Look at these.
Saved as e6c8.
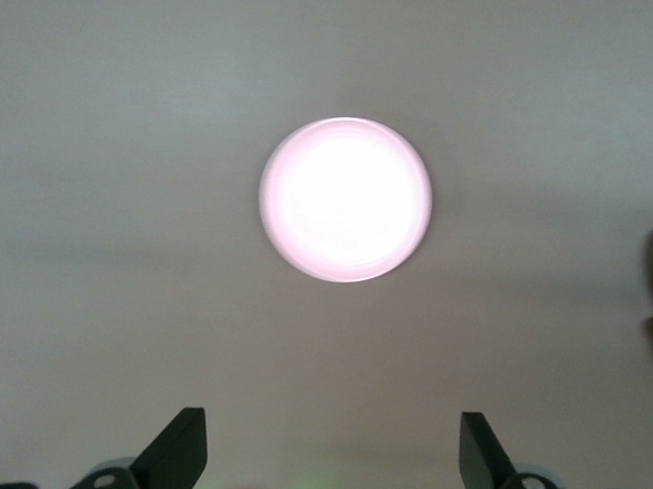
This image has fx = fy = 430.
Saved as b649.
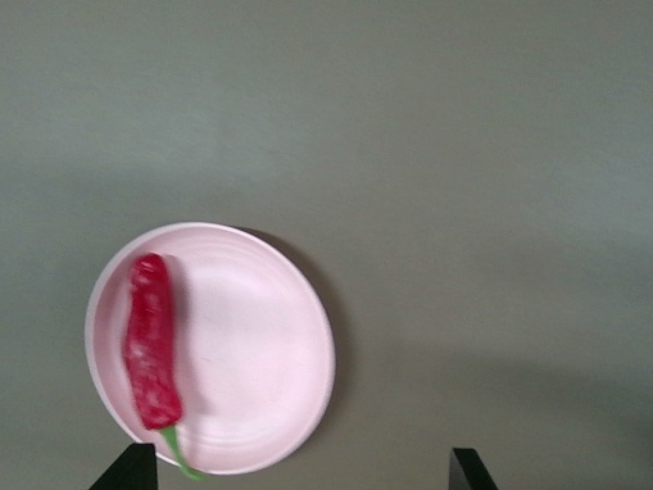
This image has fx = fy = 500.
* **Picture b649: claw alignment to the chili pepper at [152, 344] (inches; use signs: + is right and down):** -5.0, -0.1
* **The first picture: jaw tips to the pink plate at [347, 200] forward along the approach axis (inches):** 15.3
